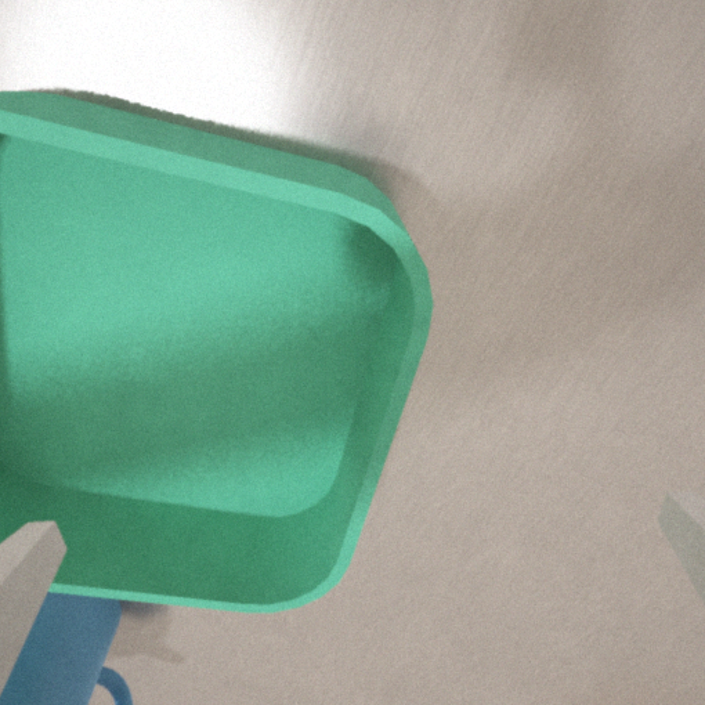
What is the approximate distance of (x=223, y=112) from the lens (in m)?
0.202

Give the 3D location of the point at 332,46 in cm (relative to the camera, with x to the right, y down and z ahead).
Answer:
(-0.8, -11.7, 19.3)

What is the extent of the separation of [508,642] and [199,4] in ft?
1.395

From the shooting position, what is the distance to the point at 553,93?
0.669 feet

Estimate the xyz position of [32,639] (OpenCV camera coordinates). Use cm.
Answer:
(-17.1, 15.3, 27.7)

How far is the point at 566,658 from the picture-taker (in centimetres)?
38.9

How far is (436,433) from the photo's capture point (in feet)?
0.927

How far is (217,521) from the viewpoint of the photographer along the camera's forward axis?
291 millimetres

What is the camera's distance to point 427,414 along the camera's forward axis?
0.906 ft

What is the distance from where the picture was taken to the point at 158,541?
0.271 m

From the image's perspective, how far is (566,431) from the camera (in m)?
0.286

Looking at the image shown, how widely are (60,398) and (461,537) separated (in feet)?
0.797

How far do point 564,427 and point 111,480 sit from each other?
0.832ft

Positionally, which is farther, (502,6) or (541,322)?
(541,322)

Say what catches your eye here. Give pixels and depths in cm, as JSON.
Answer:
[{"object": "bin", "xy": [181, 353], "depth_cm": 24.9}, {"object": "mug", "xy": [64, 669], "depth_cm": 27.9}]

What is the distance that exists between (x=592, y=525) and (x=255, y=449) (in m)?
0.217

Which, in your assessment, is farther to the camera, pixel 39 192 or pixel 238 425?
pixel 238 425

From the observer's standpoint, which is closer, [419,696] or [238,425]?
[238,425]
